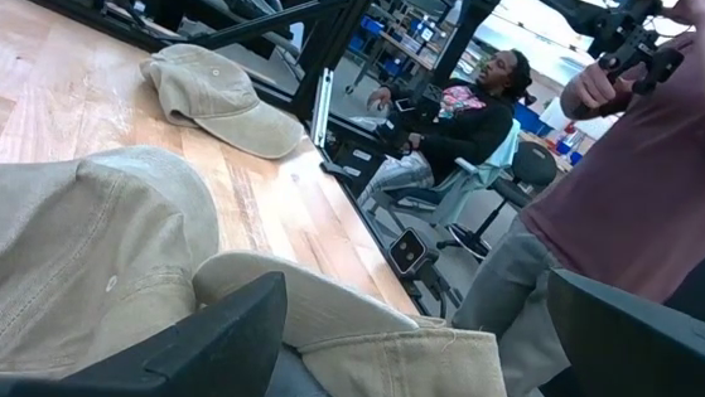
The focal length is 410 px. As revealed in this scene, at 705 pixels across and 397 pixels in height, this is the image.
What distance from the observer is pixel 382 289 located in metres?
0.442

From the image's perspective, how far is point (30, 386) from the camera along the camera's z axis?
0.128 feet

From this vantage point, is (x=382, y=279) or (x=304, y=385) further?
(x=382, y=279)

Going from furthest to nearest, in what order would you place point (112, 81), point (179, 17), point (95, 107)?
point (179, 17) → point (112, 81) → point (95, 107)

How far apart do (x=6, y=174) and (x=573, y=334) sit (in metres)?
0.276

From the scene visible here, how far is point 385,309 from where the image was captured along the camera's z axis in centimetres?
19.9

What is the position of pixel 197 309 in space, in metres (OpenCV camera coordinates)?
(-0.083, 0.060, 0.222)

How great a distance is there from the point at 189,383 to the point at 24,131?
367mm

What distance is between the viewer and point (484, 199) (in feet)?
11.412

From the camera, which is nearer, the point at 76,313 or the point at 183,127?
the point at 76,313

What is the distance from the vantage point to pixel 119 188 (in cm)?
24.8

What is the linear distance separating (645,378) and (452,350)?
0.124m

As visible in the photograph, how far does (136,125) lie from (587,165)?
0.733 m

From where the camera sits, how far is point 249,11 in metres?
0.973

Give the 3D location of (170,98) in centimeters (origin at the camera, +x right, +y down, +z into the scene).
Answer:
(-21.2, -11.7, 49.4)

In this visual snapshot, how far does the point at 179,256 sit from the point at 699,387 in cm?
22.7

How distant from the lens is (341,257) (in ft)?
1.471

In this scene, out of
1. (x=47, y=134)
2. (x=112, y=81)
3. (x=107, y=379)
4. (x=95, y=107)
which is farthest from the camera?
(x=112, y=81)

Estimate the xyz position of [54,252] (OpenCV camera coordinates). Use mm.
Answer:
(-156, 29, 220)

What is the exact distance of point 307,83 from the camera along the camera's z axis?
0.780m

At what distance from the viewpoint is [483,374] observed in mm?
183

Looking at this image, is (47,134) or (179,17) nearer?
(47,134)

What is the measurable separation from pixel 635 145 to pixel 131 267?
0.766m
